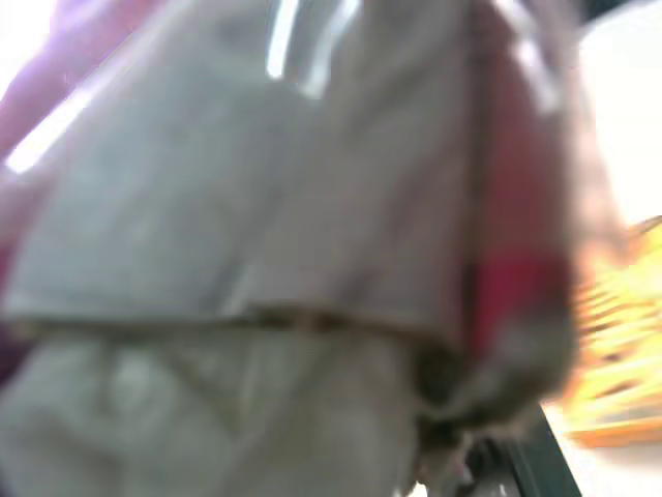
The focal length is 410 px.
**Could you estimate how far the point at (180, 342) is from the camera? Roughly is fine. Spell it out.**
Seventy-nine millimetres.

**in the picture how much farther away the wrapped cover located at (311, 187) is than the point at (530, 387)
Roughly is fine. Spell it out.**
Twenty-five millimetres.

**For this image, determine the depth of the point at (270, 309). Roughly is fine. Spell it out.**
Sixty-five millimetres.

**Give me the range from the camera to the point at (408, 138). Roughly is fine. Spell it out.**
Sixty-nine millimetres.

**Depth to the point at (455, 178), please. Roughly is fine. Spell it out.**
Sixty-eight millimetres.

**How far from the camera would you say the point at (473, 432) is? Roughly is fine. Spell it out.**
Seventy-nine millimetres.

